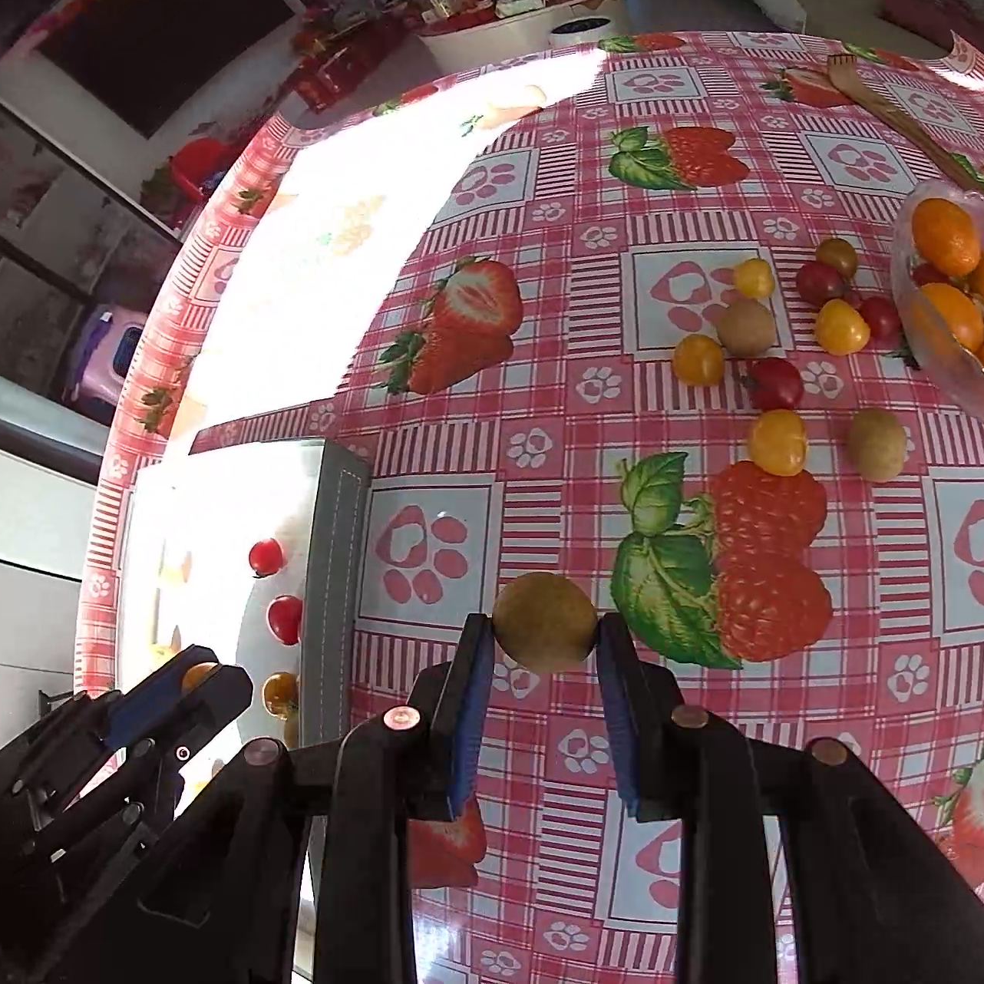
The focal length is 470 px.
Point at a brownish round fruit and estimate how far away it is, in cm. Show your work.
Pixel: (543, 618)
Edge pixels: (507, 584), (583, 660)
Size in pixels = √((583 - 507)² + (660 - 584)²) = 107 px
Physical size ≈ 2.8 cm
Depth = focal length × physical size / size in pixels = 470 × 2.8 / 107 = 12.3 cm
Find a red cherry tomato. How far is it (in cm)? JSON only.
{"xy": [774, 379], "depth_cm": 15.7}
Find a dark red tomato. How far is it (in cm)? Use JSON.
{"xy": [880, 313], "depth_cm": 14.9}
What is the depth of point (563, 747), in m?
0.165
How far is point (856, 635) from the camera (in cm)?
14.2
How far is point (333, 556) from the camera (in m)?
0.191
